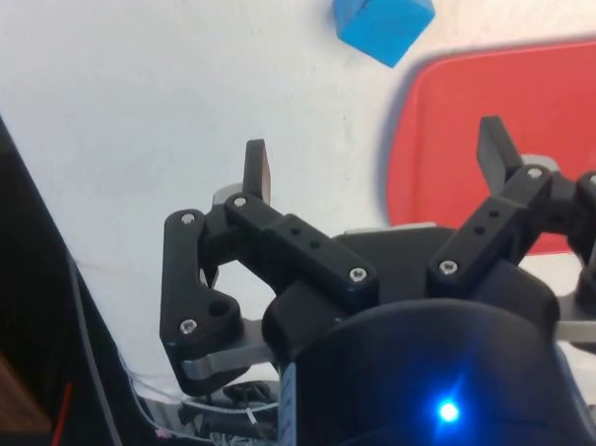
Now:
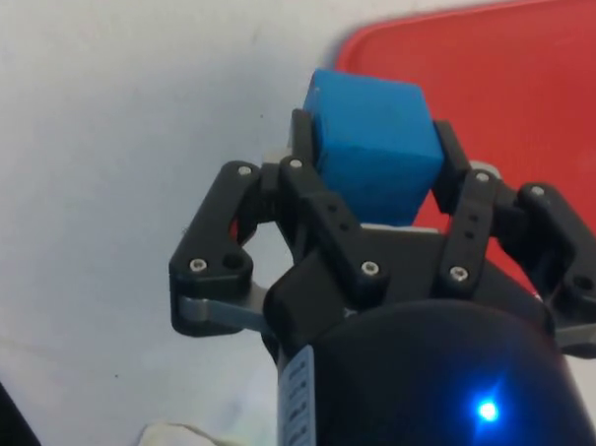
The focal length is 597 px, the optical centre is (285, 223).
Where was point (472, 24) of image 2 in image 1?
[518, 59]
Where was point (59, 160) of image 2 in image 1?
[177, 143]
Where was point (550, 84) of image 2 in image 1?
[570, 103]
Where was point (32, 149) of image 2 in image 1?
[156, 133]
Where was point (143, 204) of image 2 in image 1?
[237, 177]
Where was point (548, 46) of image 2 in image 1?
[573, 76]
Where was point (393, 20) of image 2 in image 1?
[457, 53]
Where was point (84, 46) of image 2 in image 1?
[213, 62]
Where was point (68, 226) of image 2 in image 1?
[174, 191]
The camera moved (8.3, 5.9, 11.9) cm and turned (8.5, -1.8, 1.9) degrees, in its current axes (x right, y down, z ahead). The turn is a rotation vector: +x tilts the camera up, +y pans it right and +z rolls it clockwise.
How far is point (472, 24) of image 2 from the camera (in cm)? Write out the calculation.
Match in image 1: (518, 59)
Lens distortion: small
With the camera's turn undone = (518, 59) rotated by (-8.5, 1.8, -1.9) degrees = (528, 142)
Disparity in y = 142 - 24 = 118 px
Pixels from centre = 142 - 223 = -81 px
Depth = (focal length · move down - pixels from centre · move ahead) / disparity = (597 · 5.9 - (-81) · 11.9) / 118 = (3522.3 - (-963.9)) / 118 = 4486.2 / 118 = 38.0 cm
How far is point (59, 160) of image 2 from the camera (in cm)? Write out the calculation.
Match in image 1: (177, 143)
Lens distortion: small
With the camera's turn undone = (177, 143) rotated by (-8.5, 1.8, -1.9) degrees = (196, 235)
Disparity in x = 196 - 59 = 137 px
Pixels from centre = 196 - 285 = -89 px
Depth = (focal length · move right - pixels from centre · move ahead) / disparity = (597 · 8.3 - (-89) · 11.9) / 137 = (4955.1 - (-1059.1)) / 137 = 6014.2 / 137 = 43.9 cm
